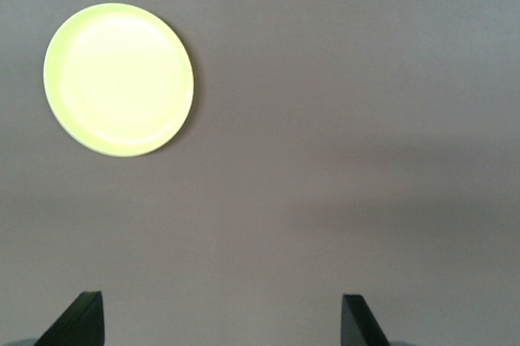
Do you know how wide the yellow plate at <117, 66> is? 184 mm
